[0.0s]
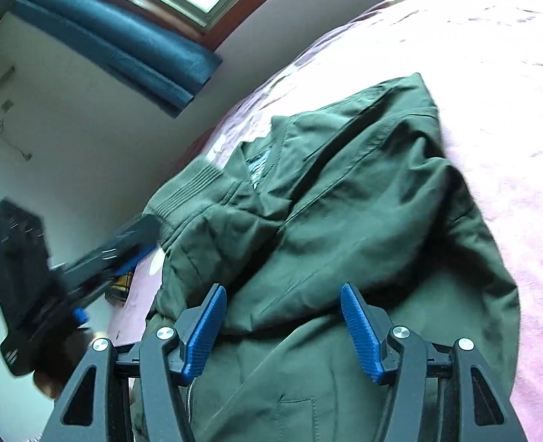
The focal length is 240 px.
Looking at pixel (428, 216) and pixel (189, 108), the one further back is pixel (189, 108).
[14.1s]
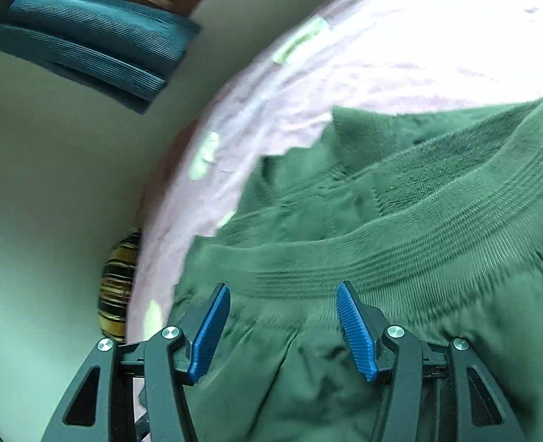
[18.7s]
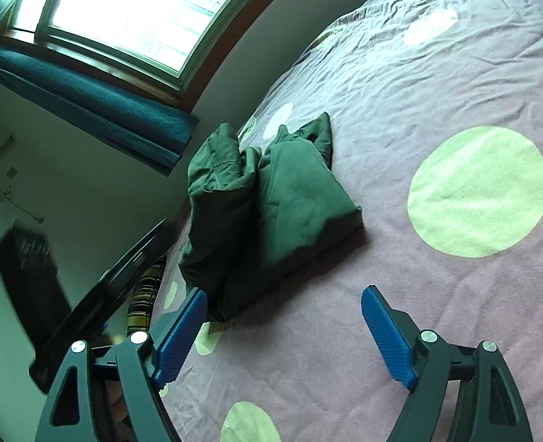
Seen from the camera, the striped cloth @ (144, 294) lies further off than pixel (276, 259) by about 66.8 centimetres.
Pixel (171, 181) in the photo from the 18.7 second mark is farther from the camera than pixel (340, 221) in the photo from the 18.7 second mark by 95.1 centimetres.
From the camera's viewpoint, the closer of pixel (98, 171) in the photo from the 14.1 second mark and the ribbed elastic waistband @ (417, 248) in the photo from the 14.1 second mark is the ribbed elastic waistband @ (417, 248) in the photo from the 14.1 second mark.
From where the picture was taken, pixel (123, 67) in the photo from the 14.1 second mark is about 35.1 centimetres away.
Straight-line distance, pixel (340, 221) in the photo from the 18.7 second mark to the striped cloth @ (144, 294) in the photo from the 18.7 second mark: 99.6 centimetres.
